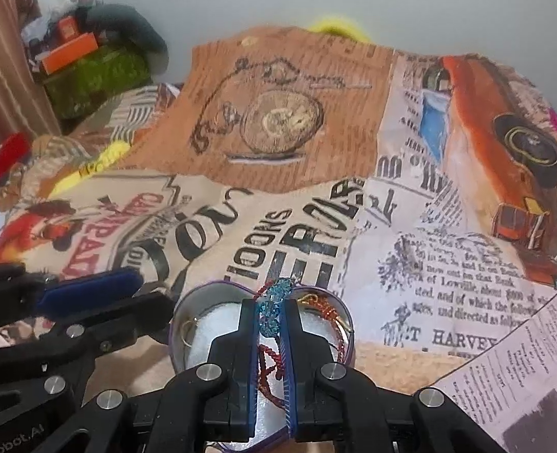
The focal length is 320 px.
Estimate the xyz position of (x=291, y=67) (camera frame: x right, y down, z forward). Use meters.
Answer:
(0.025, -0.280, 0.509)

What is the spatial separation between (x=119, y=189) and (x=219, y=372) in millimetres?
395

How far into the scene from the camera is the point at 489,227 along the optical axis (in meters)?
0.34

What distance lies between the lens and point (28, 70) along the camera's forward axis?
3.815ft

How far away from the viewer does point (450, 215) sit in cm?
30.7

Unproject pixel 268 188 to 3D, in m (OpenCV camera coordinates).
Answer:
(-0.012, -0.048, 0.406)

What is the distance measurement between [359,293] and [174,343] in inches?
4.62

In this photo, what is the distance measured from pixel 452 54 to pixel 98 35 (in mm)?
1549

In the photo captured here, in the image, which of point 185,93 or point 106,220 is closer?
point 106,220

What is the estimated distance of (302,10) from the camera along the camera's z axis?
109.6 cm

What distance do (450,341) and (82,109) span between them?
1688 millimetres

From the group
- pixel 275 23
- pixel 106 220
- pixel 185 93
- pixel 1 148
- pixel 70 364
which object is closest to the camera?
pixel 70 364

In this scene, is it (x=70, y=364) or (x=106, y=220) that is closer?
(x=70, y=364)

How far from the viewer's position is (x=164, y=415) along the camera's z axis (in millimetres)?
60

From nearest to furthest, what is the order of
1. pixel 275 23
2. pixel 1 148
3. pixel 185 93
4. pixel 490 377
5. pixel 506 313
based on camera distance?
pixel 490 377
pixel 506 313
pixel 185 93
pixel 1 148
pixel 275 23

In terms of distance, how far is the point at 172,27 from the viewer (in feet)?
4.30

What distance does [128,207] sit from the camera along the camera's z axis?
360 millimetres

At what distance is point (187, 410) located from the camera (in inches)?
2.48

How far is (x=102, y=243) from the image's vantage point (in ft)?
0.84

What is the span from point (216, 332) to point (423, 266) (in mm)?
143

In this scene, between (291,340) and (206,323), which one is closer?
(291,340)

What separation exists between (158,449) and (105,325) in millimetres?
67

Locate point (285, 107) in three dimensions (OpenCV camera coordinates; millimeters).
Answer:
(13, -189, 481)
